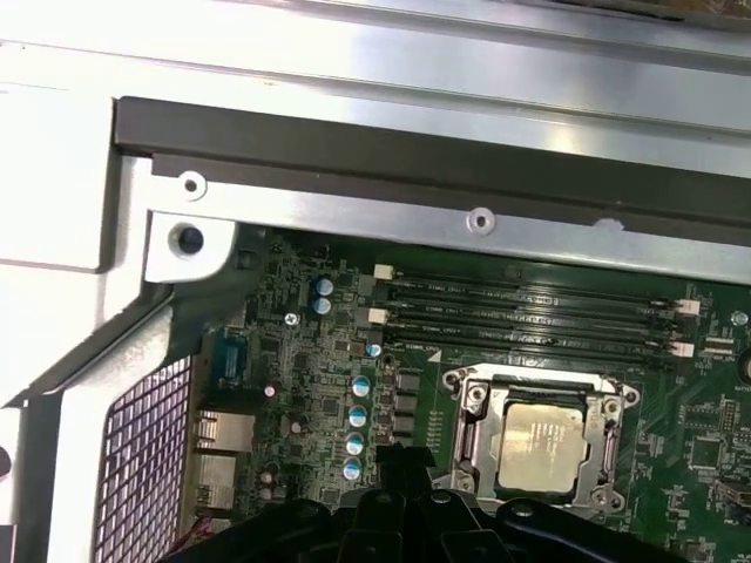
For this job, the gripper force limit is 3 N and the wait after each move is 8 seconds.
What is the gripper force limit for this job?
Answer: The gripper force limit is 3 N.
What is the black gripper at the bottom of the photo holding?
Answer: Nothing that can be seen
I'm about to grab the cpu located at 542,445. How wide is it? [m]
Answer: 0.044 m
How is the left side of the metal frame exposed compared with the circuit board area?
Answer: The left side of the frame is overexposed and much brighter than the circuit board area.
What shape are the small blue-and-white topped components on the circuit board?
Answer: They are round when seen from above.
